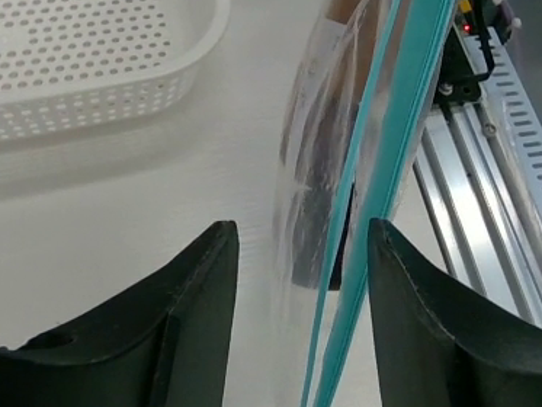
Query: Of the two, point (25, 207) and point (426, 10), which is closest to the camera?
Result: point (426, 10)
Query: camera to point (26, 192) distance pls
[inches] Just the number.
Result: 16.7
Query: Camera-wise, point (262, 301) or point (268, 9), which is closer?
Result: point (262, 301)
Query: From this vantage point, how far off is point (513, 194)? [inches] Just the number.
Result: 18.3
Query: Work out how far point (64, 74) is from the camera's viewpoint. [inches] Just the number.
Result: 18.2
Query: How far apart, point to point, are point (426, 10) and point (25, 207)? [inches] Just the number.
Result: 14.0
